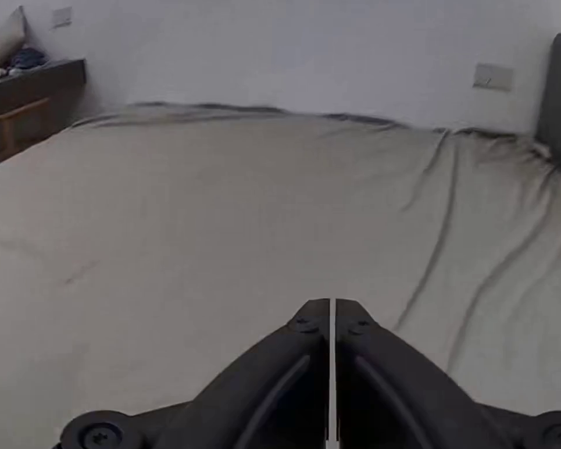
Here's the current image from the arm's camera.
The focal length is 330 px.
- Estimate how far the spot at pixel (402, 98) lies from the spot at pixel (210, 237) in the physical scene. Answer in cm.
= 103.2
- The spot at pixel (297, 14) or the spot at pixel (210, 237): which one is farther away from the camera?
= spot at pixel (297, 14)
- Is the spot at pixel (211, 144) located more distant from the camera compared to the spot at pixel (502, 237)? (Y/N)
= Y.
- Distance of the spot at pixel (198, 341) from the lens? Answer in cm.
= 42.7
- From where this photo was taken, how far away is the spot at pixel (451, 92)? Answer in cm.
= 115.9
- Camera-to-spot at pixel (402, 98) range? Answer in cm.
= 123.1
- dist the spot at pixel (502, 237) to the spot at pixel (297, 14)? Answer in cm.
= 111.9
